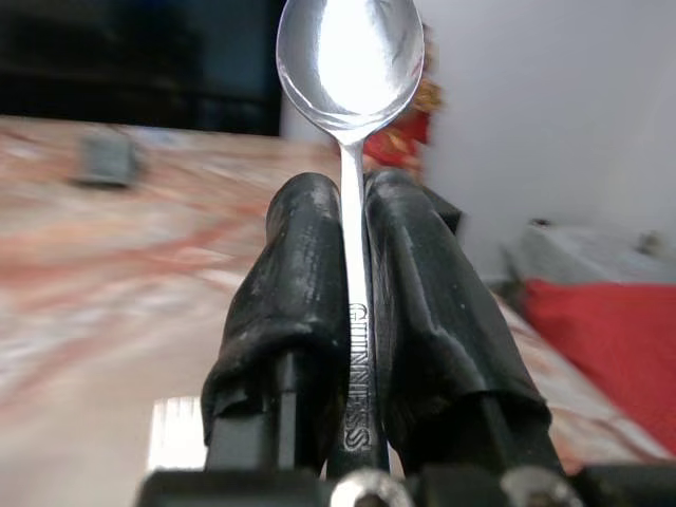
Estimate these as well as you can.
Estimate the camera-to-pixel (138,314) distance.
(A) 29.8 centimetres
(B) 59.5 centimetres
(A)

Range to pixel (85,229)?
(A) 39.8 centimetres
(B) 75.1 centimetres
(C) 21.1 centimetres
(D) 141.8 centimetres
(A)

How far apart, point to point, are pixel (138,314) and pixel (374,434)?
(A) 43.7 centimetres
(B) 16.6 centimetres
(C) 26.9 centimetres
(C)

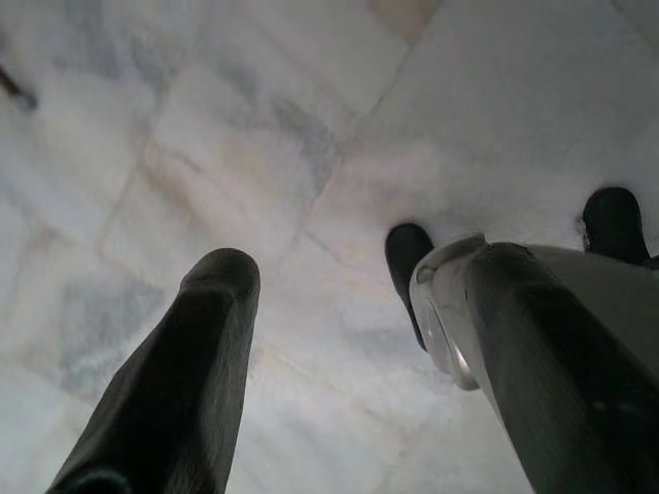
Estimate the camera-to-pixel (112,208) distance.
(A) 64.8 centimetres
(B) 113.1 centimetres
(A)

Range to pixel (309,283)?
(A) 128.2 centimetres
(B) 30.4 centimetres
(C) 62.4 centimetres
(C)

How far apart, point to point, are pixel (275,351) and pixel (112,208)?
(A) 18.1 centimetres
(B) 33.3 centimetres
(B)

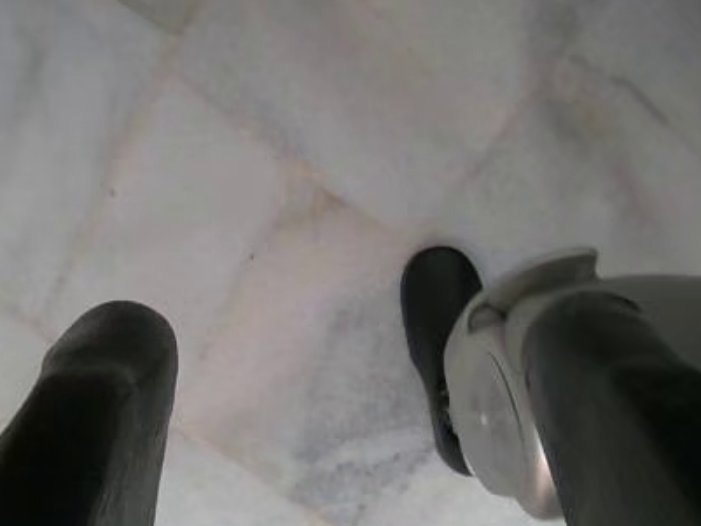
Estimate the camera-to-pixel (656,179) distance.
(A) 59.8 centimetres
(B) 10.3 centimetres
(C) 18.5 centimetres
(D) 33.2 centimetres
(A)

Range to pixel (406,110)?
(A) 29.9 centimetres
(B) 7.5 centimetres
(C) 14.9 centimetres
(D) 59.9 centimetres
(D)

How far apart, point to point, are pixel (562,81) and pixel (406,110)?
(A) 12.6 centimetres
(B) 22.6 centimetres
(A)

